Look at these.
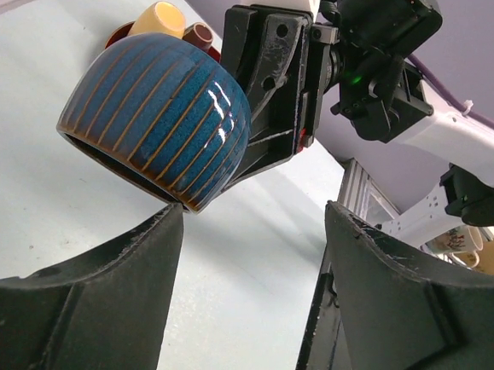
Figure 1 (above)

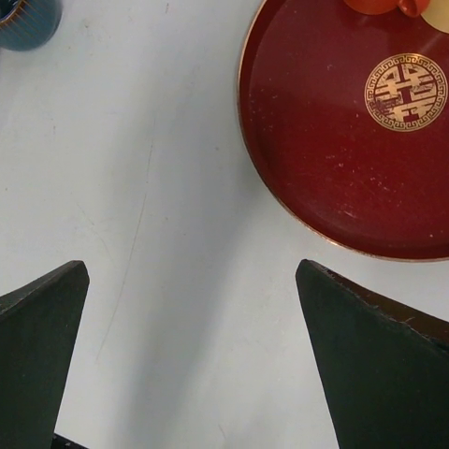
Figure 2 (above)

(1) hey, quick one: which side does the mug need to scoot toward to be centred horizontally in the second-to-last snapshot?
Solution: Right
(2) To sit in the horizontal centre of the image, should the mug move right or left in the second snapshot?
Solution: Right
